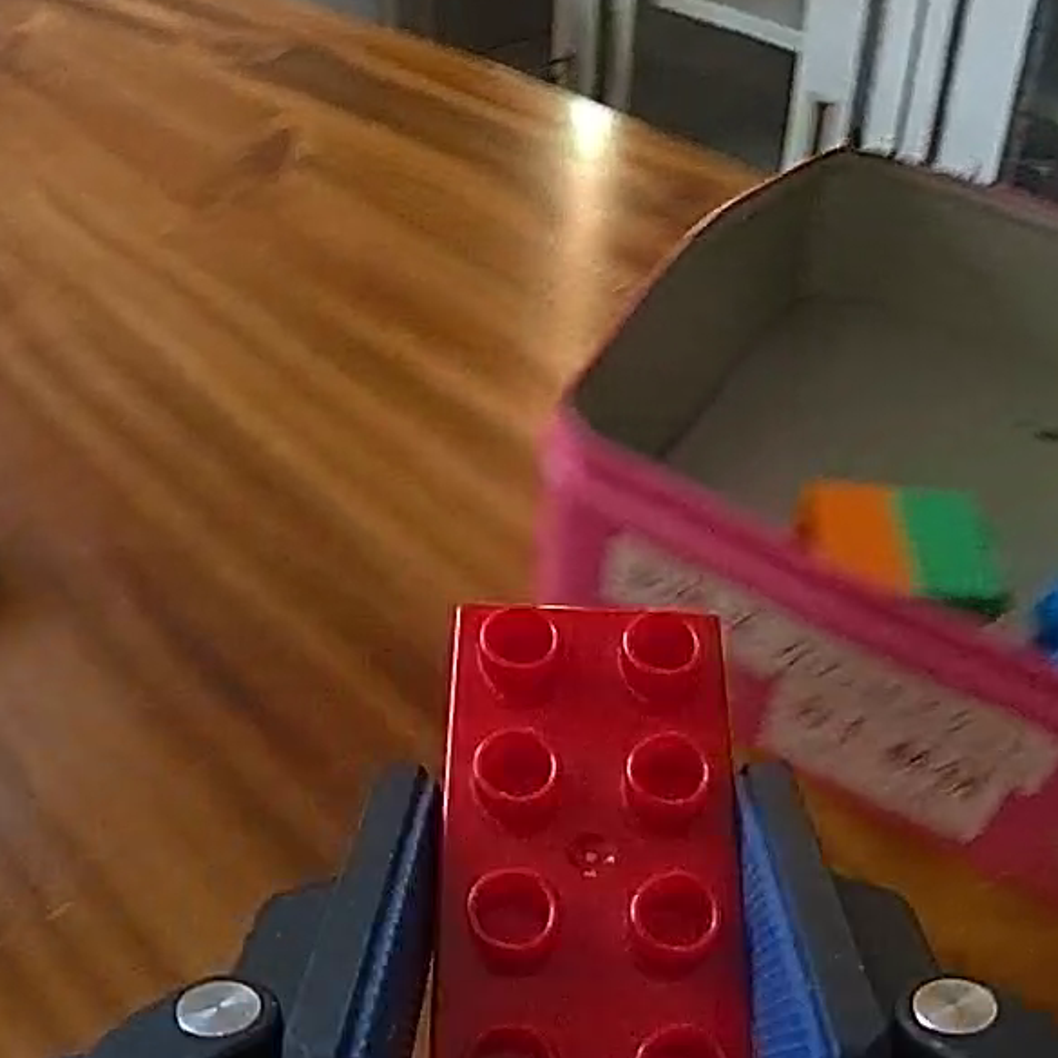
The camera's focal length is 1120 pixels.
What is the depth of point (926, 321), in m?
0.342
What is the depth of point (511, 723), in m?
0.118
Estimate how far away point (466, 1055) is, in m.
0.093
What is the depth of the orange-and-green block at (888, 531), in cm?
24.1
